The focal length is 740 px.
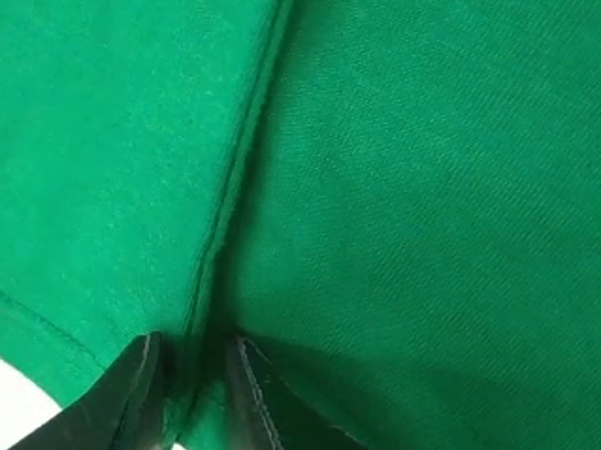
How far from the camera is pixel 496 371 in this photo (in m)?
0.119

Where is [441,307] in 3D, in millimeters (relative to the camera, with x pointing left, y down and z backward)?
(-22, 13, -119)

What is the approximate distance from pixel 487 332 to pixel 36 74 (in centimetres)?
9.5

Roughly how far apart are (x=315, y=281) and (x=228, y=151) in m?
0.027

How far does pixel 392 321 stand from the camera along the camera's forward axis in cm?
12.4

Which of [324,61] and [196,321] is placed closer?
[324,61]

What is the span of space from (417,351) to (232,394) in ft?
0.101

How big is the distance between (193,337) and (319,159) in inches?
1.76

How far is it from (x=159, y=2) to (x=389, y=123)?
0.144 ft

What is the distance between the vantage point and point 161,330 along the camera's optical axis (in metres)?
0.145

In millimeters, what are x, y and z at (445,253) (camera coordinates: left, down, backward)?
(-22, 4, -116)

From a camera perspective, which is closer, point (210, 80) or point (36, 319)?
point (210, 80)

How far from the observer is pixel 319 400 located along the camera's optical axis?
5.32 inches

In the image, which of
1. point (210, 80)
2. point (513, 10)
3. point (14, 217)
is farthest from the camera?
point (14, 217)

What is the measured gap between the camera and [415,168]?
0.115 meters

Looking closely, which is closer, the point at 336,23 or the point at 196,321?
the point at 336,23

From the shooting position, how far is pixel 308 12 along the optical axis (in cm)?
11.4

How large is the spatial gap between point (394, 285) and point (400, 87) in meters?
0.031

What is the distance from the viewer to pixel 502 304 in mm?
115

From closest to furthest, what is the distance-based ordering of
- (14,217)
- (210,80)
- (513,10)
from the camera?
1. (513,10)
2. (210,80)
3. (14,217)

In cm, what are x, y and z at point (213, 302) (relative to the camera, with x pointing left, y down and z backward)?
(1.7, 1.5, -14.0)

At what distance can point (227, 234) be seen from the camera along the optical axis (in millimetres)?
133

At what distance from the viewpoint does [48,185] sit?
0.149 meters
